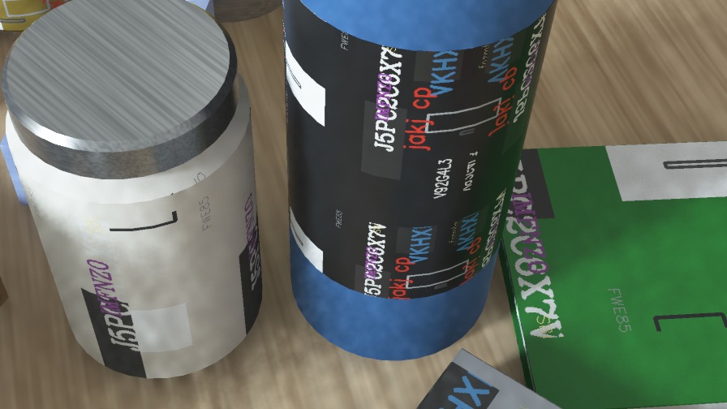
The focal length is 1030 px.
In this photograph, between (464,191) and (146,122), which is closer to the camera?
(146,122)

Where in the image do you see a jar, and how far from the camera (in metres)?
(139, 178), 0.282 metres

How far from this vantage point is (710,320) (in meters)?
0.374

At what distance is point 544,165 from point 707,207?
0.217 ft

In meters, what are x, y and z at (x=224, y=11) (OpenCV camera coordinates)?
(-0.064, -0.089, 0.477)

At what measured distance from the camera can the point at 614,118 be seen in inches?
17.82

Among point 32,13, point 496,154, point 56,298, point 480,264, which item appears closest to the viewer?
point 496,154

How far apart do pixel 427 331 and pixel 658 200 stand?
0.116 metres

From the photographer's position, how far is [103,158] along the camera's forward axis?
27.2 centimetres

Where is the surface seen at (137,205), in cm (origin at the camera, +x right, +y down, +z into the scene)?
(-6.2, 0.0, 28.4)

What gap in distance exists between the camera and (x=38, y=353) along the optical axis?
0.368m

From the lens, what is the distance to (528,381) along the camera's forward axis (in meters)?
0.368

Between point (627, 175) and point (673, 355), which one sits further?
point (627, 175)

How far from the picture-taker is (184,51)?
292 mm

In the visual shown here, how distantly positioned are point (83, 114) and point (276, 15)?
0.224m

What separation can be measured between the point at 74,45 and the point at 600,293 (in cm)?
20.6

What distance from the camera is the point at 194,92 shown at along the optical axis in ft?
0.925

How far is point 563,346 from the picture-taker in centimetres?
36.5
